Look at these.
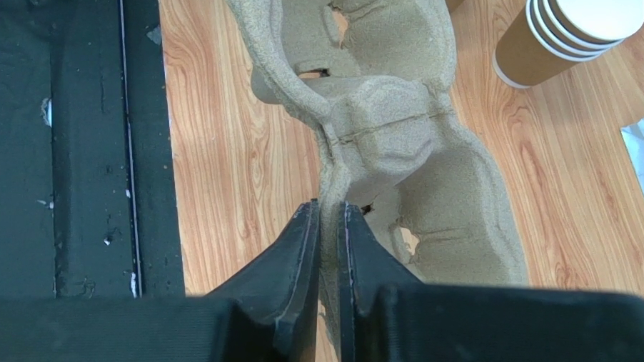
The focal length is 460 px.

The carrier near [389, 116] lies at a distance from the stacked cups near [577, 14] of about 30.7 centimetres.
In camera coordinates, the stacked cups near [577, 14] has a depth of 37.7 centimetres.
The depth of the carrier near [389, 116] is 16.6 centimetres.
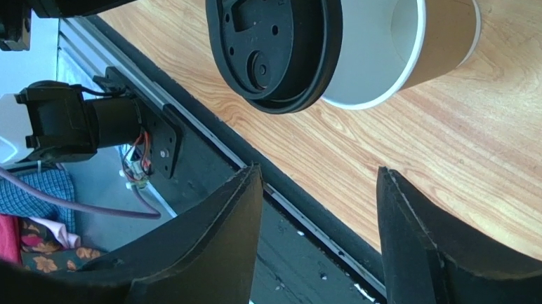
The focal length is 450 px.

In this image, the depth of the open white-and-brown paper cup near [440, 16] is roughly 21.0 centimetres.
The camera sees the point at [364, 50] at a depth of 28.3 centimetres.
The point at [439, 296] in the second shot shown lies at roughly 6.7 centimetres from the camera.
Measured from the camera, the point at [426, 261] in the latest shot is 7.5 centimetres away.
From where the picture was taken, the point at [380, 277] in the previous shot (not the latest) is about 8.7 centimetres away.
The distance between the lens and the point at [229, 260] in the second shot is 10.2 centimetres.
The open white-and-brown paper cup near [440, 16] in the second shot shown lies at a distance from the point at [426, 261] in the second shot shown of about 17.0 centimetres.
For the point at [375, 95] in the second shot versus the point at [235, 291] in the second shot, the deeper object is the point at [375, 95] in the second shot.
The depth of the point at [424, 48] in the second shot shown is 20.3 centimetres.
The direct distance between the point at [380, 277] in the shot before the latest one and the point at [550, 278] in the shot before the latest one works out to 43.5 centimetres.
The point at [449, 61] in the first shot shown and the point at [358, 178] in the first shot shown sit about 7.2 centimetres from each other.
